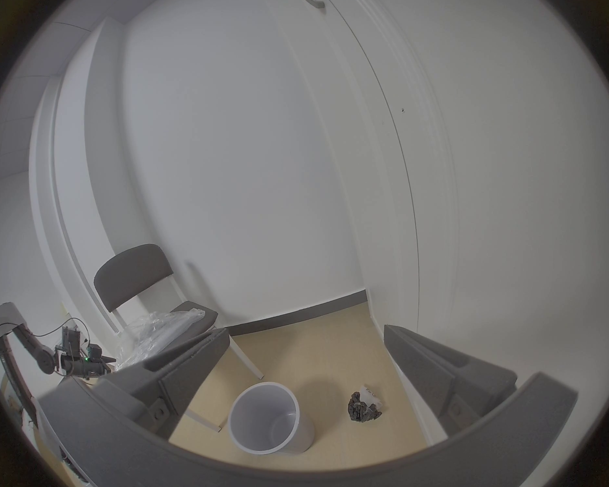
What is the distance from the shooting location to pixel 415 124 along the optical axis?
0.127 m

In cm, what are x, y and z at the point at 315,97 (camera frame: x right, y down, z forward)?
(3.3, -42.4, 39.4)

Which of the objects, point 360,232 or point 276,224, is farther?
point 276,224

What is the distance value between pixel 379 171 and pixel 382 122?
8.2 cm

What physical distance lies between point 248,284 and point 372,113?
915mm

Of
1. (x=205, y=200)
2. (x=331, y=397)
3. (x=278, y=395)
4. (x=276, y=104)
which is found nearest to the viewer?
(x=278, y=395)

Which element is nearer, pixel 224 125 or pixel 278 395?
pixel 278 395

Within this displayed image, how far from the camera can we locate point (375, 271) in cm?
45.5

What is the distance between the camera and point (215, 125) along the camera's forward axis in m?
0.632

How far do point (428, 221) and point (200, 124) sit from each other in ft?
3.154

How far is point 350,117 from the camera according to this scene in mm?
255

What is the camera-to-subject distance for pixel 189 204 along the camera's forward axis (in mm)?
746

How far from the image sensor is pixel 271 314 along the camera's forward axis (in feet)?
3.175

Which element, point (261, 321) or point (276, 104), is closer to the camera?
point (276, 104)

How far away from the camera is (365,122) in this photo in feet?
0.709

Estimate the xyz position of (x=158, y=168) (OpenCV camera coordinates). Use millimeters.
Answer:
(-779, -405, 672)

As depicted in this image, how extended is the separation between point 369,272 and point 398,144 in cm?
43.9

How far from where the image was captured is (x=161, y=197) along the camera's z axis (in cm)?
72.2

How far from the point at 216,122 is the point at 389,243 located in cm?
87.1

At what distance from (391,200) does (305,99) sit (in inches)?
27.25

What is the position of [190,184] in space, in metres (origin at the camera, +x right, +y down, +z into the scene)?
(-0.568, -0.298, 0.715)

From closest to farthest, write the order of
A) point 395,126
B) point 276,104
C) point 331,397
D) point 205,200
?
point 395,126
point 331,397
point 276,104
point 205,200

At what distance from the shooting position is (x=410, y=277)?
0.251 metres
